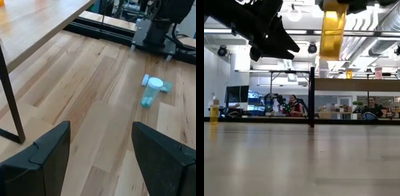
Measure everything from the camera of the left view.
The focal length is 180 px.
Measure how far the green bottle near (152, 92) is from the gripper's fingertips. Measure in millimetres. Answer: The gap is 260mm.
